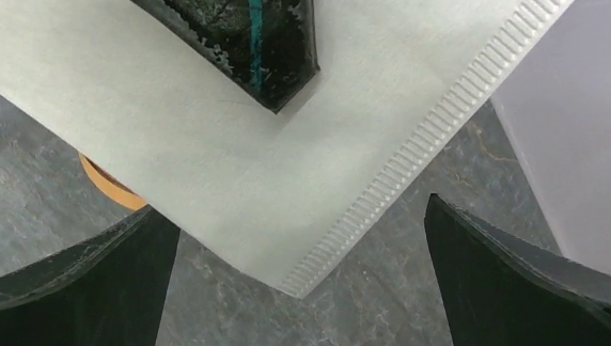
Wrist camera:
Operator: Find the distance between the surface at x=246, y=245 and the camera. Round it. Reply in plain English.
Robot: The surface at x=246, y=245 appears at a camera distance of 0.11 meters.
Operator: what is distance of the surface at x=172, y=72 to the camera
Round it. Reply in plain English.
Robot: The camera is separated from the surface at x=172, y=72 by 0.10 meters.
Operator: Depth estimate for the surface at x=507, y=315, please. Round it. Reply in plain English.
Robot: Looking through the camera, the surface at x=507, y=315 is about 0.09 meters away.
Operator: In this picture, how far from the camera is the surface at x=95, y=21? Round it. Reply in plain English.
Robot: The surface at x=95, y=21 sits 0.09 meters from the camera.
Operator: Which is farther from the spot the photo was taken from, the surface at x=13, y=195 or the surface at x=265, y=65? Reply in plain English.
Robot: For the surface at x=13, y=195 versus the surface at x=265, y=65, the deeper object is the surface at x=13, y=195.
